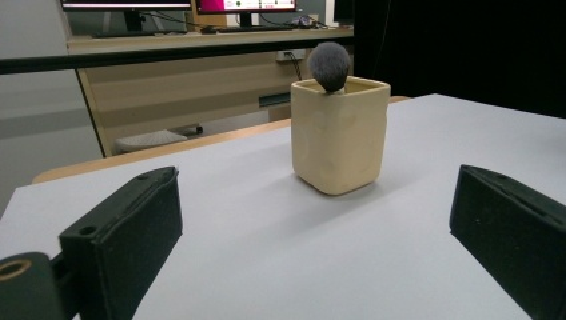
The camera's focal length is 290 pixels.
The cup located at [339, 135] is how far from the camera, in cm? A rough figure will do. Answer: 27
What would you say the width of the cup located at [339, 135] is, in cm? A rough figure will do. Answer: 9
